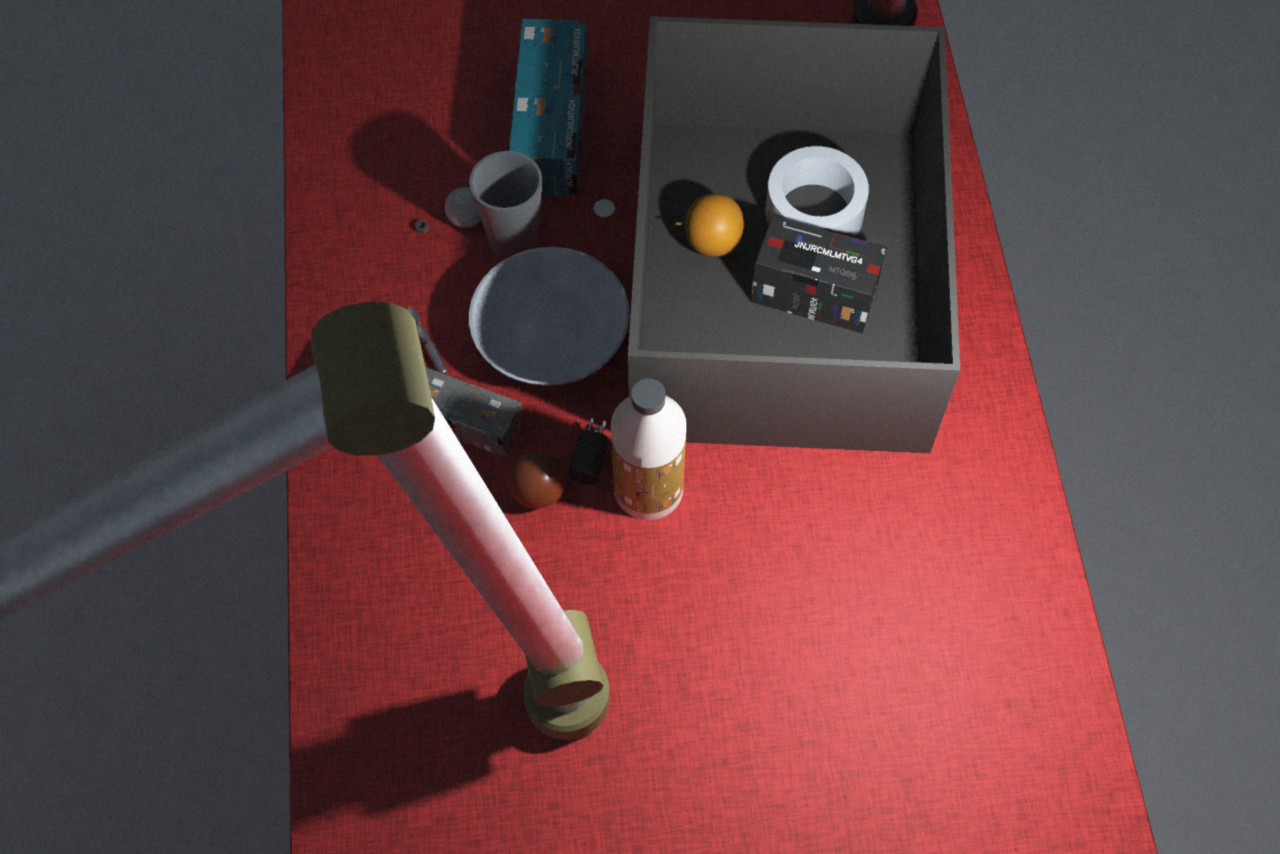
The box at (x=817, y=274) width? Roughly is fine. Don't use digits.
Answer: Twelve centimetres.
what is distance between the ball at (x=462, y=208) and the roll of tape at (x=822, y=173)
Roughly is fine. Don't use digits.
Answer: Thirty-nine centimetres.
